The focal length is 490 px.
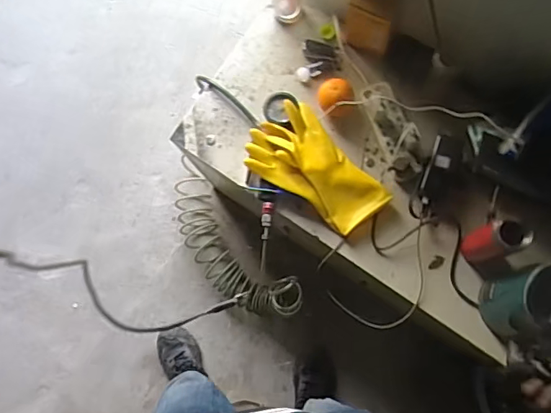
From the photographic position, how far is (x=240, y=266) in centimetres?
119.3

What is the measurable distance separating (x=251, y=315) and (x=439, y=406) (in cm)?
46.7

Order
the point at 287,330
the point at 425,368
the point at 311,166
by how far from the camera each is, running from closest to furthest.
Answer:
1. the point at 311,166
2. the point at 425,368
3. the point at 287,330

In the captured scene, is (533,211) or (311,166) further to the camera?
(311,166)

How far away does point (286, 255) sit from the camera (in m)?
1.278

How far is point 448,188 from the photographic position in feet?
2.777

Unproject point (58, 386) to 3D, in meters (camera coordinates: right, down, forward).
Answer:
(-0.527, 0.436, 1.188)

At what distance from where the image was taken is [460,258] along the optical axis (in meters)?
0.828

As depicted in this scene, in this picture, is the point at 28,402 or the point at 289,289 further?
the point at 28,402

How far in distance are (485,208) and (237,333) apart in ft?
2.126

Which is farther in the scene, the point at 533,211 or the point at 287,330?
the point at 287,330

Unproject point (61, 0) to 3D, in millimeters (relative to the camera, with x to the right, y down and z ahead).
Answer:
(-608, -585, 1392)

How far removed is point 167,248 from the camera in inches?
48.97

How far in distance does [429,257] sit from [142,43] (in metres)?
0.980

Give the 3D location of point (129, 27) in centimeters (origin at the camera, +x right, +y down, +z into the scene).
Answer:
(-41.0, -50.4, 137.9)

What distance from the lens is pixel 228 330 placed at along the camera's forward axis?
3.839 feet

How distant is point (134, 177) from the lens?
1288mm

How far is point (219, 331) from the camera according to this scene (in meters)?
1.165

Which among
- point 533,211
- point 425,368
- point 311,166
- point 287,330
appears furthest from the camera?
point 287,330

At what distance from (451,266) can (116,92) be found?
0.971 meters

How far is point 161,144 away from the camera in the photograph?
1.292 metres

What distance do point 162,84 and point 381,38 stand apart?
64.2cm

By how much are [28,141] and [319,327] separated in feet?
2.993
